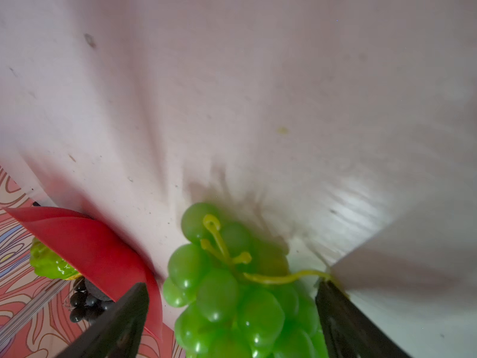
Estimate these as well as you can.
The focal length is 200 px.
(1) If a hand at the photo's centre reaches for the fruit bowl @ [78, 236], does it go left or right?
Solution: left
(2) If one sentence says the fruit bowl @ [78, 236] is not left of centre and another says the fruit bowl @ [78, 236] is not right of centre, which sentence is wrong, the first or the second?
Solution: the first
